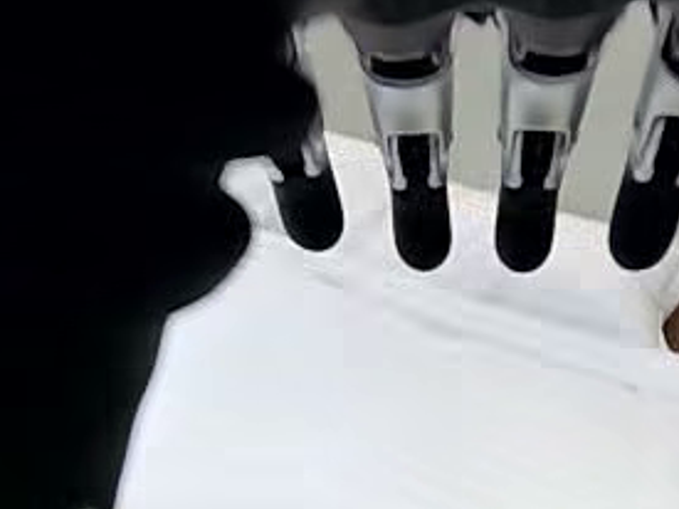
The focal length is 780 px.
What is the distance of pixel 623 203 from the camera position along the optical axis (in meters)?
0.17

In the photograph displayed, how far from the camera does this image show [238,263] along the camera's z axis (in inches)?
2.92

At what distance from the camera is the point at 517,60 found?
0.507 feet

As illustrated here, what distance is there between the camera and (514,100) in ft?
0.54

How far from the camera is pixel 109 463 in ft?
0.24

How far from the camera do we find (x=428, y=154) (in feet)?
0.57

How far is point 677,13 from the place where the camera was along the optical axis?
89 millimetres
